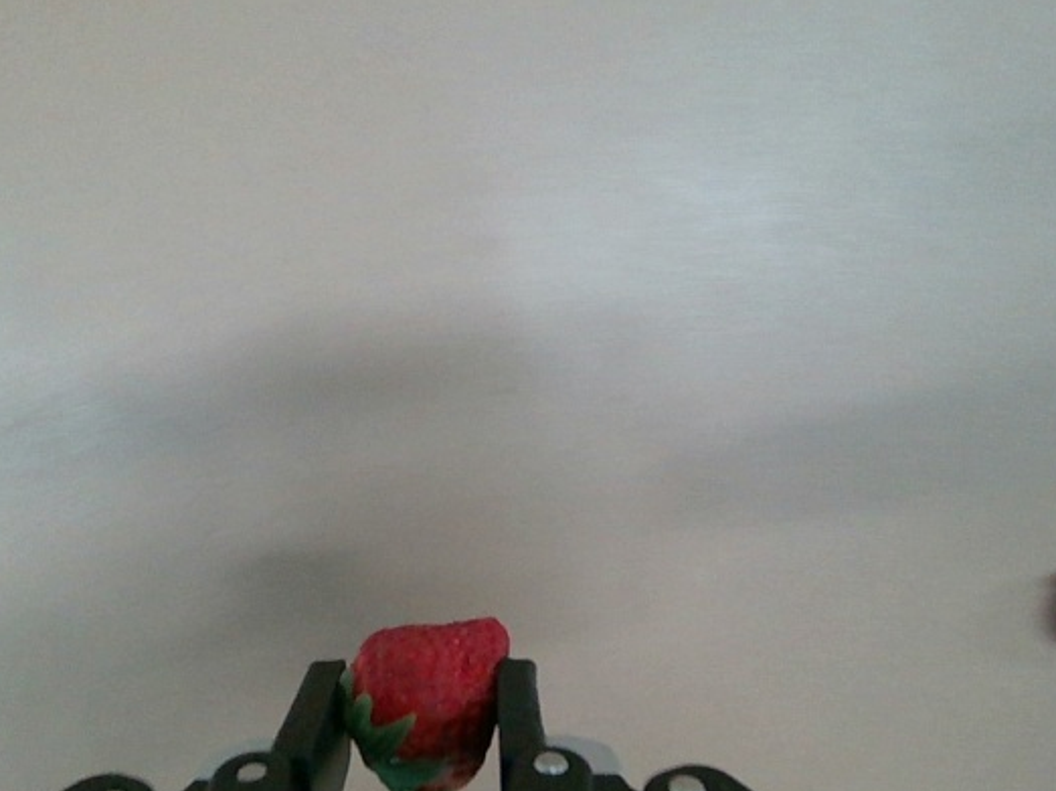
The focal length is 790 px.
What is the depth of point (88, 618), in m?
0.290
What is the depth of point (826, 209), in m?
0.254
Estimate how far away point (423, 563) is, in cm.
27.9
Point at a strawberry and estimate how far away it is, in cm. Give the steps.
Location: (419, 680)
Edges: (346, 724), (497, 708)
Span in pixels = sqrt((497 - 346)^2 + (724 - 708)^2) = 152 px
True span: about 2.8 cm
Depth = focal length * true span / span in pixels = 790 * 2.8 / 152 = 14.6 cm
